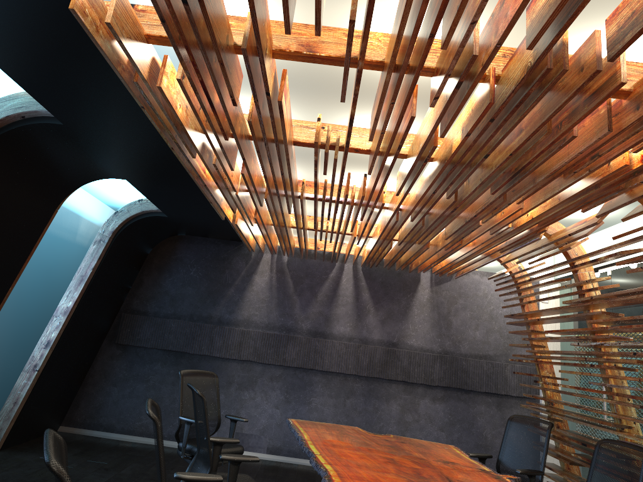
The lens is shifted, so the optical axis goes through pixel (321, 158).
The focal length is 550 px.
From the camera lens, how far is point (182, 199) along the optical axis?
6.35 metres

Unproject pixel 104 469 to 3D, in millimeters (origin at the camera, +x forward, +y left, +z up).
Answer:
(6326, 2492, -3571)

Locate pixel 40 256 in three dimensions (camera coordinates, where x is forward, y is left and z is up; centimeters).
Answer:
(787, 402, -140)

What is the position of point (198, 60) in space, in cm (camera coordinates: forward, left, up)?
(282, 63, 50)

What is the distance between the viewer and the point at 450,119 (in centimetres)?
306

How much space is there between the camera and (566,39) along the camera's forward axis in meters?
2.48

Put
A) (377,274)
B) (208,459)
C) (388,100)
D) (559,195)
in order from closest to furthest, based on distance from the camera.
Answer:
(388,100) < (208,459) < (559,195) < (377,274)

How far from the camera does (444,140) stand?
12.7 ft

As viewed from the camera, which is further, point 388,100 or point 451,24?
point 388,100

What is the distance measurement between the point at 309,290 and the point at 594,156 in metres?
6.02

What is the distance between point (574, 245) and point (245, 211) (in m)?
3.31

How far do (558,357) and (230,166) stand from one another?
4.07m

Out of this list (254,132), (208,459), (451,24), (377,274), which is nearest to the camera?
(451,24)

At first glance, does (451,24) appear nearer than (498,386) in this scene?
Yes

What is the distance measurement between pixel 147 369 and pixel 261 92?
657cm

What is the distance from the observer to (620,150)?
321 centimetres

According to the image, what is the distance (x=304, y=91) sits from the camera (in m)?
4.46

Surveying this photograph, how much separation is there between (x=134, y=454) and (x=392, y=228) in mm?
4663

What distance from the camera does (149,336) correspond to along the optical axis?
843 cm

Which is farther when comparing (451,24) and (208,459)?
(208,459)

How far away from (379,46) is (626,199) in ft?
7.90

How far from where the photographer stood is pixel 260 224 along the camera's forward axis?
268 inches

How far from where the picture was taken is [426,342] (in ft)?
27.8
